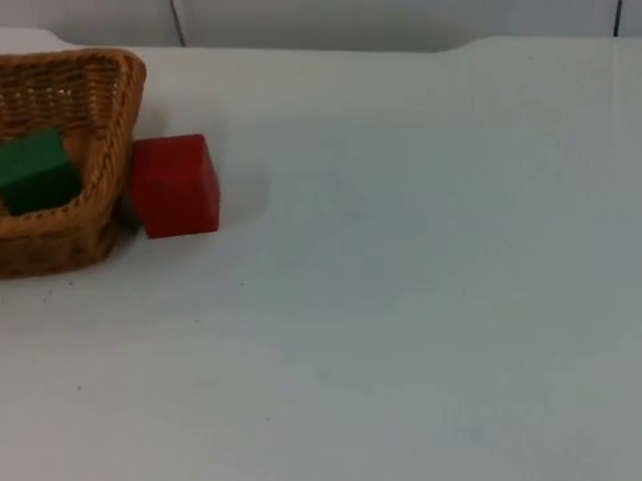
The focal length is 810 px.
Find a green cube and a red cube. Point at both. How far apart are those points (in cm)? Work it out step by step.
Green cube: at (36, 168), depth ≈ 52.5 cm
Red cube: at (175, 184), depth ≈ 54.1 cm
Difference across the image ≈ 8.3 cm
Depth difference = 54.1 − 52.5 = 1.6 cm
Straight-line distance = √(difference across the image² + depth difference²) = √(8.3² + 1.6²) = 8.5 cm
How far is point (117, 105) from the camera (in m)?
0.56
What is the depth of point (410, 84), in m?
0.69
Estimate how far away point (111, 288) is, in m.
0.55
